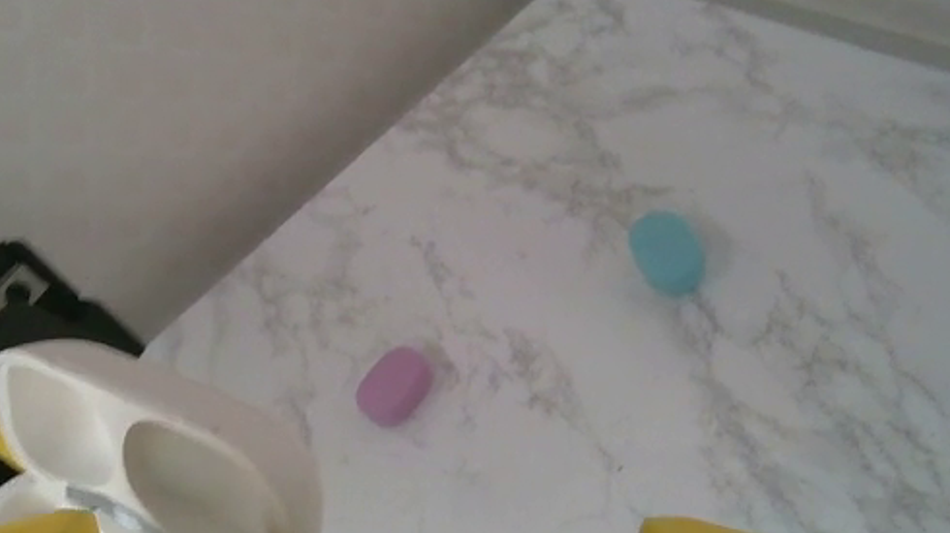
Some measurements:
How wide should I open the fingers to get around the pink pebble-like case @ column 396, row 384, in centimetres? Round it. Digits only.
4

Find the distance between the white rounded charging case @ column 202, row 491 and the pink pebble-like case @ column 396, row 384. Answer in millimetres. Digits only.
471

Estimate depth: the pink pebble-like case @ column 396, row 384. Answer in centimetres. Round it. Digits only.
56

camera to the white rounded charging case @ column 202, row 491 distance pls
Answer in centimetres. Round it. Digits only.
9

